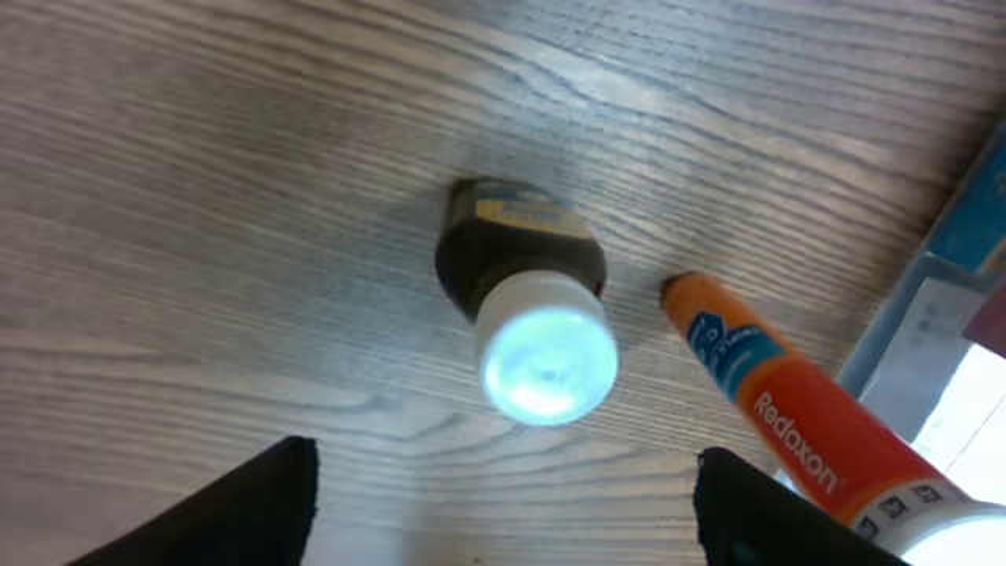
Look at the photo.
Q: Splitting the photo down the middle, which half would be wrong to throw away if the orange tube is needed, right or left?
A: right
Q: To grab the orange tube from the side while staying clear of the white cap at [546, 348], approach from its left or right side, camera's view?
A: right
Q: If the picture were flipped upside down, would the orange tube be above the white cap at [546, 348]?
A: yes
